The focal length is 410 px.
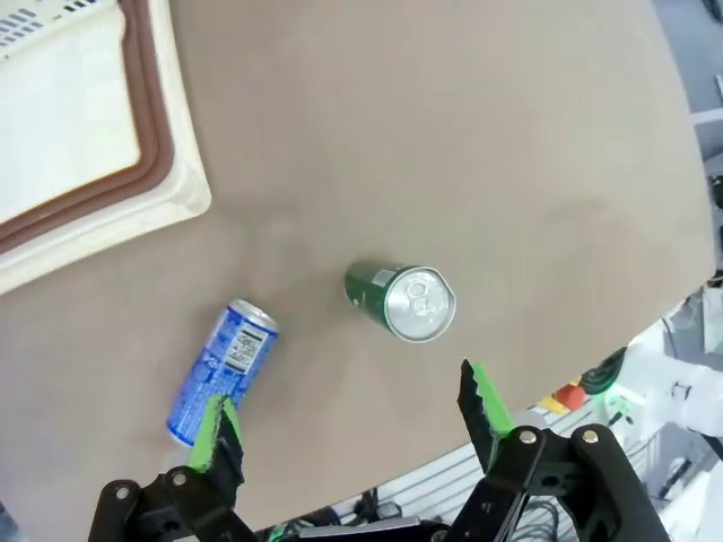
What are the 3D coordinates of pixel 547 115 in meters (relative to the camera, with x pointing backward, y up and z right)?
(-0.442, 0.202, 0.226)

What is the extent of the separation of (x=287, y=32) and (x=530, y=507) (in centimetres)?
86.2

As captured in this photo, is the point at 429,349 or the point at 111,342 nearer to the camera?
the point at 111,342

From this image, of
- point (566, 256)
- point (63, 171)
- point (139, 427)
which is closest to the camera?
point (63, 171)

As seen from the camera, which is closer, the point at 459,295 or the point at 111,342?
the point at 111,342

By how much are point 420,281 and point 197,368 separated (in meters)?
0.20

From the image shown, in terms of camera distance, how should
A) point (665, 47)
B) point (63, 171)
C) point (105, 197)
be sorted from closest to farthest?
point (105, 197), point (63, 171), point (665, 47)

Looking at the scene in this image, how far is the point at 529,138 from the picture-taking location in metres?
0.44

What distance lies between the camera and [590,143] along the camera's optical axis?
1.528ft

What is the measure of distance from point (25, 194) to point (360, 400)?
404 mm

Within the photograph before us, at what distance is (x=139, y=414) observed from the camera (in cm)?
34.9

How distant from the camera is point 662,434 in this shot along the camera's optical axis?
0.80m

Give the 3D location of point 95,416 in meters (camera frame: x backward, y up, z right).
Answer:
(-0.336, -0.139, -0.273)

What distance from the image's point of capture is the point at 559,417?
0.65 m

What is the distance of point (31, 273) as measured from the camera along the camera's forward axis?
28.1cm

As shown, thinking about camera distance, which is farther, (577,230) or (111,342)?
(577,230)

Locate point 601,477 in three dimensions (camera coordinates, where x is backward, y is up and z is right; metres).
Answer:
(-0.080, -0.048, 0.058)

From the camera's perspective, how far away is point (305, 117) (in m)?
0.37

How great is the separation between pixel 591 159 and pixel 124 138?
0.54m

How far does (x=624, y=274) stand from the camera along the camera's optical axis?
502 mm

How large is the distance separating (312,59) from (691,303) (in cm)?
257.6

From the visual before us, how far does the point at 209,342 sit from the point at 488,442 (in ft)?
0.90

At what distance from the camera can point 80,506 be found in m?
0.33
